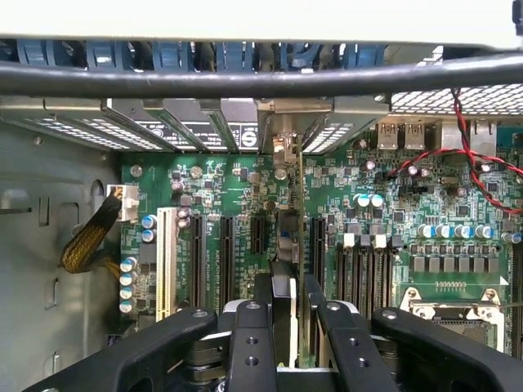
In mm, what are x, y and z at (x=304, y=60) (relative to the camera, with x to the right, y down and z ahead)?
(14, -46, 106)

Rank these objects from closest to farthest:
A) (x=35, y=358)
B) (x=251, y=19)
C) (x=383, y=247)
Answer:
1. (x=251, y=19)
2. (x=35, y=358)
3. (x=383, y=247)

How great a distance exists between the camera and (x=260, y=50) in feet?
0.355

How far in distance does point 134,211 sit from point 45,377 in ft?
0.332

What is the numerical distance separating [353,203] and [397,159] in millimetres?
43

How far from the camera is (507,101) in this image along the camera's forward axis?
6.36 inches

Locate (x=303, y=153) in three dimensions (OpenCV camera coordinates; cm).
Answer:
(2.9, -3.1, 21.8)

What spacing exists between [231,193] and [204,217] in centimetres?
2.4

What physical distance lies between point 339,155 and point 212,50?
0.139m

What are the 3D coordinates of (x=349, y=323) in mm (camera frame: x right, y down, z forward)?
(27, 38, 99)

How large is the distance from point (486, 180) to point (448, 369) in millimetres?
187

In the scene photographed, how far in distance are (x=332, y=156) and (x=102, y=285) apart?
17.9cm

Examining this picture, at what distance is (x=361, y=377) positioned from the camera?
2.75 inches

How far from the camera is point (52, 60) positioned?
0.319 ft

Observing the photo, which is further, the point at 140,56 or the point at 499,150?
the point at 499,150

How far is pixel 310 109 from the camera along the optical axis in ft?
0.364

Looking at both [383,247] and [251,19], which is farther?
[383,247]

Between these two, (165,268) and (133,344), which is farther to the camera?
(165,268)

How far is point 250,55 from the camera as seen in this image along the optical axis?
10.0 centimetres

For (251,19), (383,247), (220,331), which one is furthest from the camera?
(383,247)

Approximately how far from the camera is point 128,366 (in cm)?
7.7

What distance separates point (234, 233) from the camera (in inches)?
8.63

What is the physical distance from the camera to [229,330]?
0.332 feet
